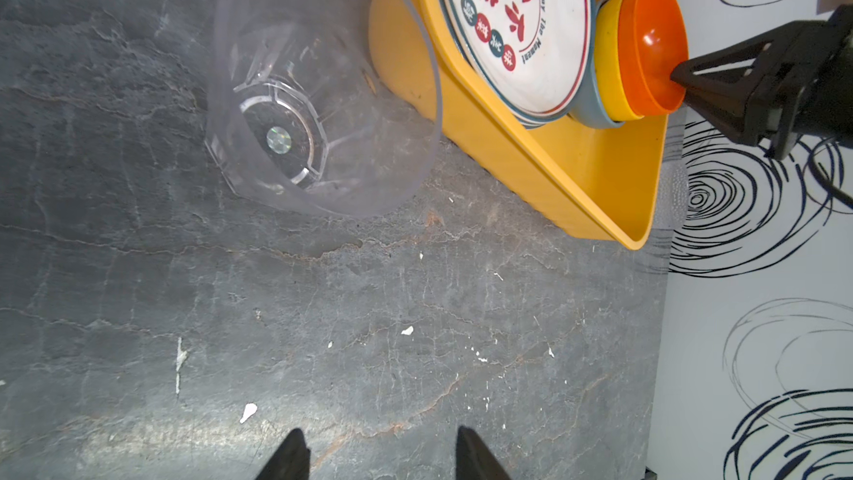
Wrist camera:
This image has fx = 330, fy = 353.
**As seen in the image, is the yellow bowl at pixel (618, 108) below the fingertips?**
no

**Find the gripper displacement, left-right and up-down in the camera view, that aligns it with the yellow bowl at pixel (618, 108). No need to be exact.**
23 centimetres right, 7 centimetres up

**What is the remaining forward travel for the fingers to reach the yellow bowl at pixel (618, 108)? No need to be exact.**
27 centimetres

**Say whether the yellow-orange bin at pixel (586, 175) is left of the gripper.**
no

